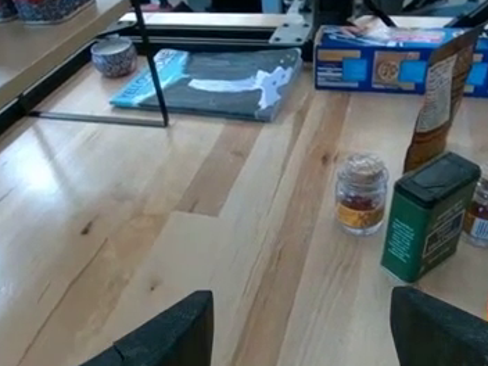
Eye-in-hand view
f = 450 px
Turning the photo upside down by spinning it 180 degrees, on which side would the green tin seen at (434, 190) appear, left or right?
left
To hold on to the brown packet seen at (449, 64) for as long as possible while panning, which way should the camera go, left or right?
right
